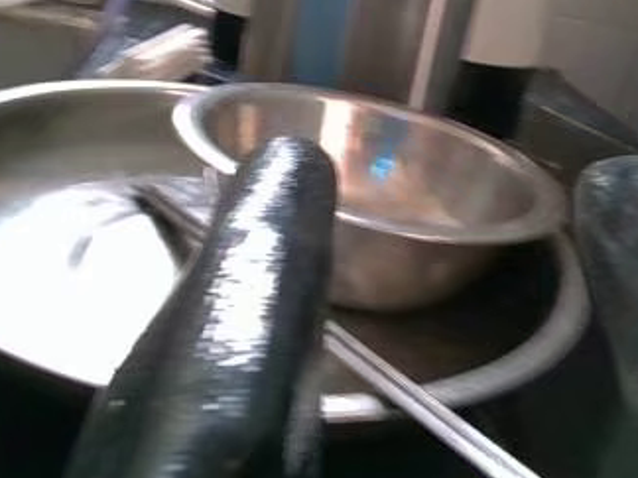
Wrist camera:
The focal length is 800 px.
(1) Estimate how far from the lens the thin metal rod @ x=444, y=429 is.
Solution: 16.3 centimetres
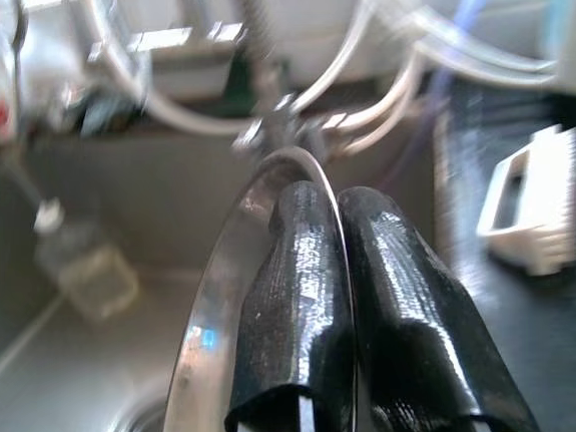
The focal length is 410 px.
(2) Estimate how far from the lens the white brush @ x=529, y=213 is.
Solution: 17.1 centimetres
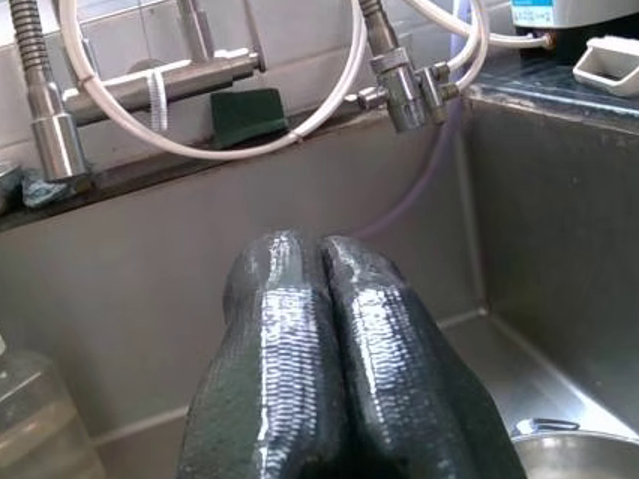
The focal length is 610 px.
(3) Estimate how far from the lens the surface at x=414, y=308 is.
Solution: 7.3 centimetres
